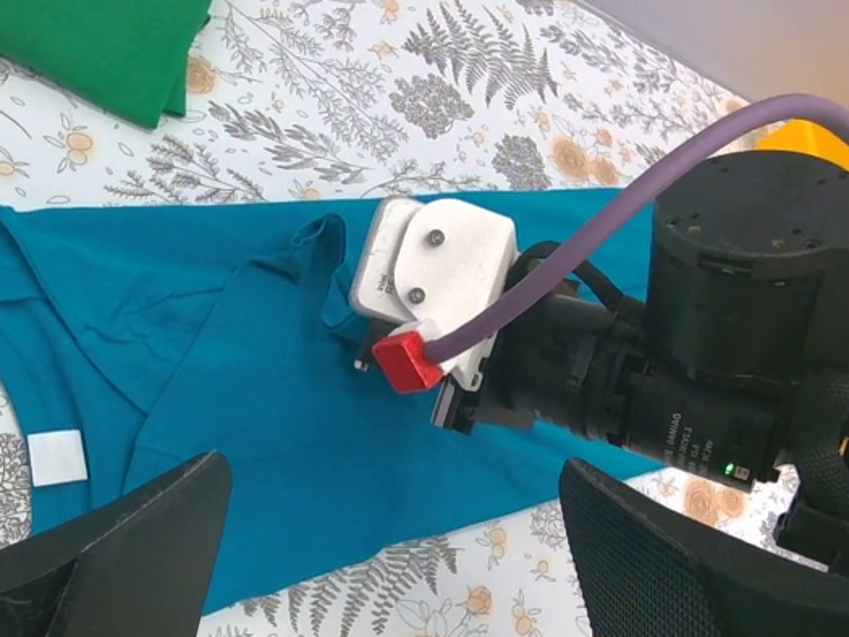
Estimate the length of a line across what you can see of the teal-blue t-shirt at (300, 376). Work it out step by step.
Physical span: about 22.3 cm
Endpoints: (245, 205), (359, 559)
Span in the image = sqrt((359 - 245)^2 + (559 - 205)^2) = 372 px
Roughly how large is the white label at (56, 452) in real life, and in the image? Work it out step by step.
Physical span: about 2.5 cm
Endpoints: (54, 433), (60, 482)
Span in the image = sqrt((60 - 54)^2 + (482 - 433)^2) = 49 px
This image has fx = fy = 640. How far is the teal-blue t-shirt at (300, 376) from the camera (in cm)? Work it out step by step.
Distance from the camera = focal length * physical span / span in the image = 640 * 22.3 / 372 = 38.4 cm
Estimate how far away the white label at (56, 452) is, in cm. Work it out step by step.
Distance from the camera = focal length * physical span / span in the image = 640 * 2.5 / 49 = 32.7 cm
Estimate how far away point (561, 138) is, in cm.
54.7
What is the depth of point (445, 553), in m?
0.404
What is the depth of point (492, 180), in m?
0.497
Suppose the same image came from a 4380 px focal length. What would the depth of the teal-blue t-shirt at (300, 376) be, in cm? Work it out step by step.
Distance from the camera = focal length * physical span / span in the image = 4380 * 22.3 / 372 = 262.6 cm
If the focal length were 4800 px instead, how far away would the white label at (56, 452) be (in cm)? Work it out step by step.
Distance from the camera = focal length * physical span / span in the image = 4800 * 2.5 / 49 = 244.9 cm
